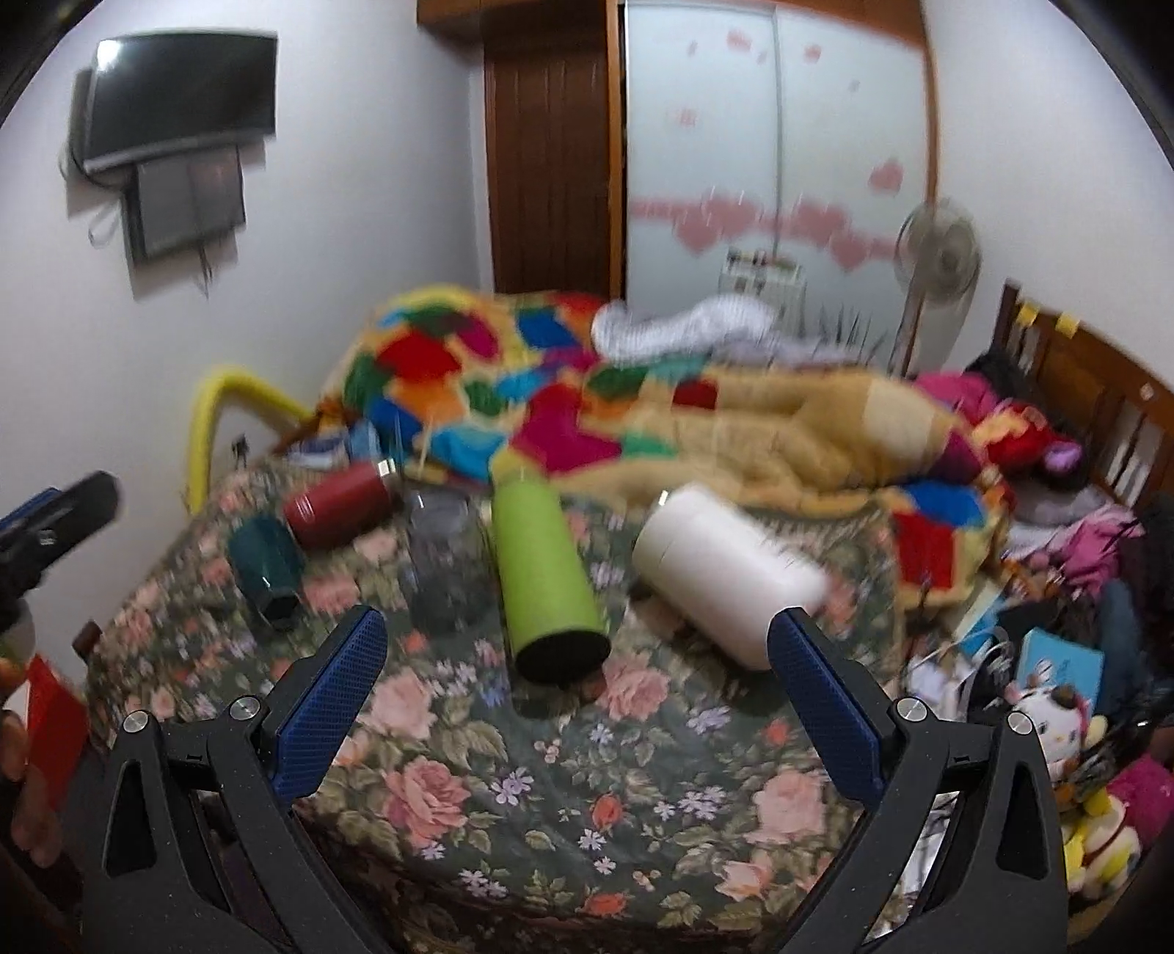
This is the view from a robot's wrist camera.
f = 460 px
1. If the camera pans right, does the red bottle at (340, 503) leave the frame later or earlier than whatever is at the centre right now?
earlier
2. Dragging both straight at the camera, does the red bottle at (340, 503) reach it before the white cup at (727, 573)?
no
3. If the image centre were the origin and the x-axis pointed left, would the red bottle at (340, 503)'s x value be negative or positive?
positive
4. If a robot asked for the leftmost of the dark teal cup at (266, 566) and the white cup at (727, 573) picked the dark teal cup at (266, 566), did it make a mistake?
no
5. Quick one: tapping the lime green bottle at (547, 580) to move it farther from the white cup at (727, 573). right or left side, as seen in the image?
right
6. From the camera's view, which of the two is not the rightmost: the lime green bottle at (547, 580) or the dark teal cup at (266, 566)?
the dark teal cup
